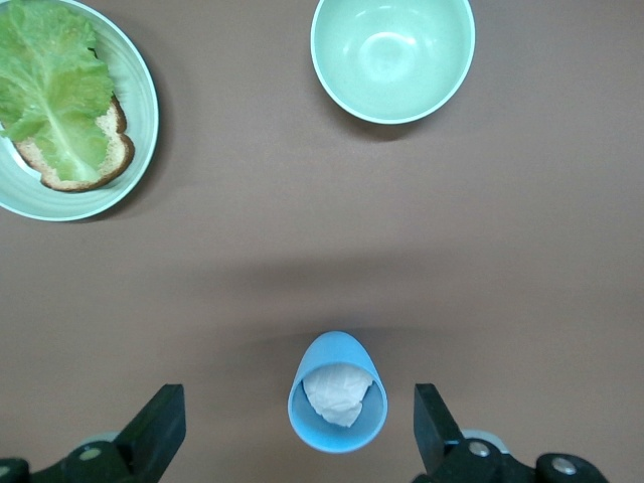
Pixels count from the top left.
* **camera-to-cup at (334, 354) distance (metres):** 0.323
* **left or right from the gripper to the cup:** right
